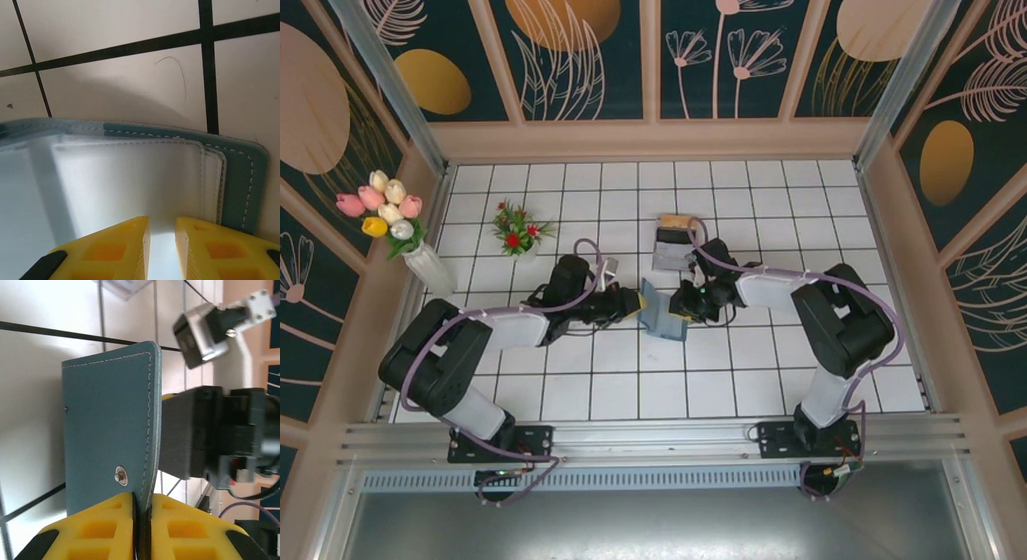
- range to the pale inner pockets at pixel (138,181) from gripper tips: 0.9 inches
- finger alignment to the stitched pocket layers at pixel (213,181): right: 0.6 inches, then up: 1.0 inches
